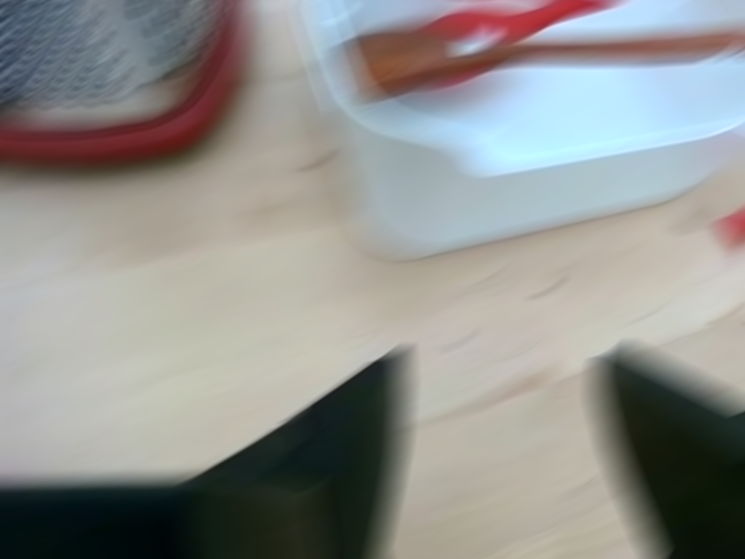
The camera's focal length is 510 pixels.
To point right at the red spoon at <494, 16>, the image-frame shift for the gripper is up.
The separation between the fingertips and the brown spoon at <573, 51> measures 167 mm.
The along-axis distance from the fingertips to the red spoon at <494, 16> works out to 174 mm.
